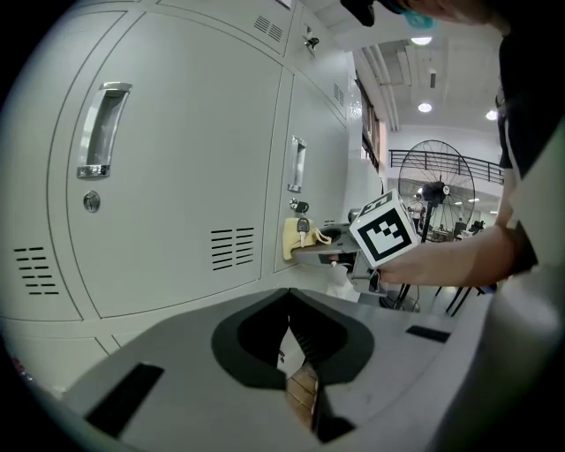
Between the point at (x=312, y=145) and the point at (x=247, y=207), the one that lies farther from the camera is the point at (x=312, y=145).
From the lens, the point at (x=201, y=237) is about 154 millimetres away.
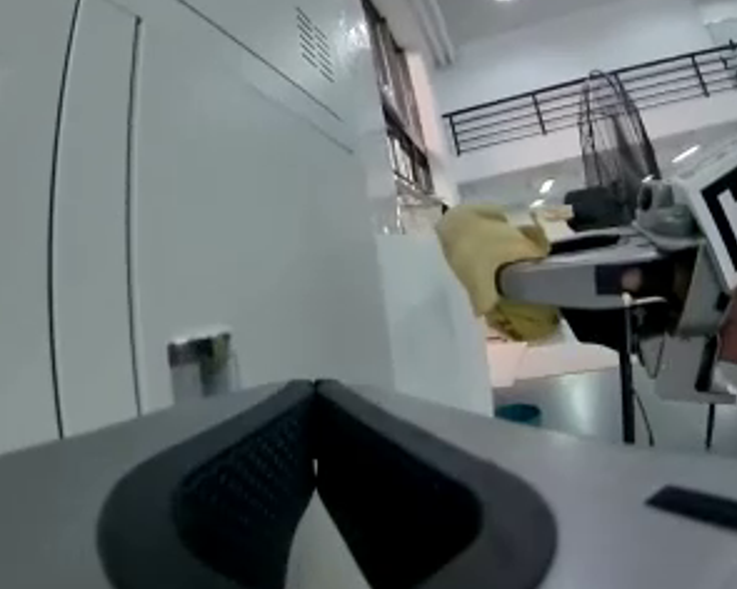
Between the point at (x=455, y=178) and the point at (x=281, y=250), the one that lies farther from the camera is the point at (x=455, y=178).
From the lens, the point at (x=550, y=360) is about 3192 millimetres away.
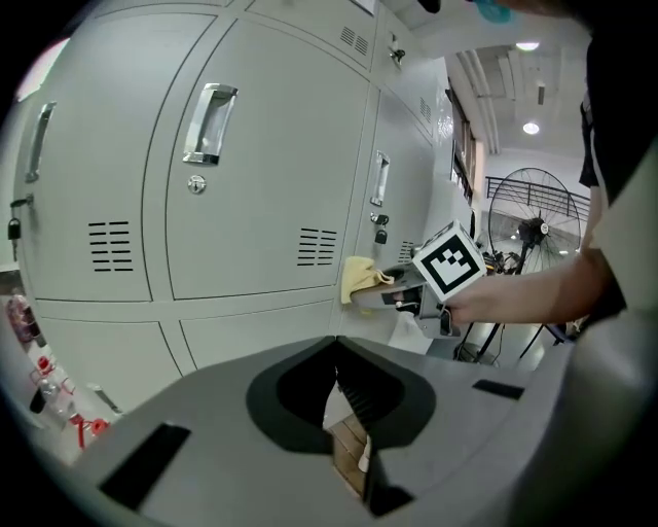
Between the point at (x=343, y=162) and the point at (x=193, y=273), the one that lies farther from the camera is the point at (x=343, y=162).
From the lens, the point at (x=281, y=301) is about 239 millimetres away.
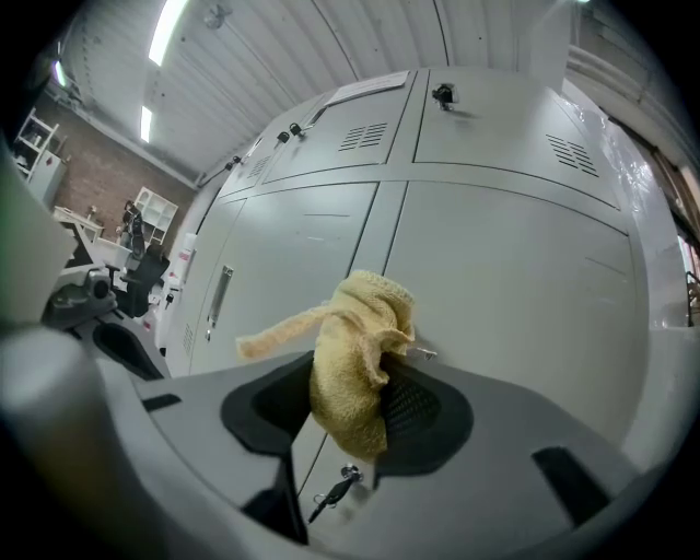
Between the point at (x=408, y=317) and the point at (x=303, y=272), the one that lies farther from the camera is the point at (x=303, y=272).
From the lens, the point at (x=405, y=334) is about 92 millimetres away.
